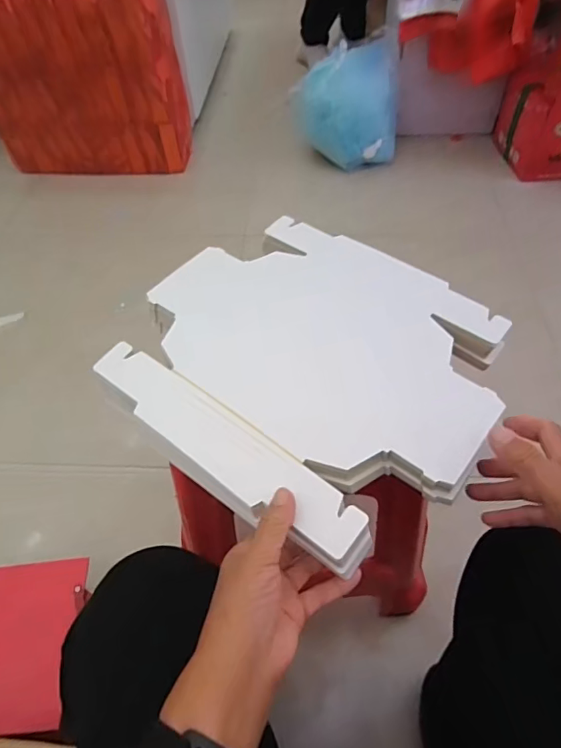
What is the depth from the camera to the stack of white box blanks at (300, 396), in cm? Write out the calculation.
Opposite edges: (153, 286), (468, 475)
Physical size across the line of sight ≈ 38.3 cm
Size in pixels = √((468 - 153)² + (475 - 286)²) = 367 px
Focal length ≈ 490 px
Distance = focal length · physical size / size in pixels = 490 · 38.3 / 367 = 51.1 cm
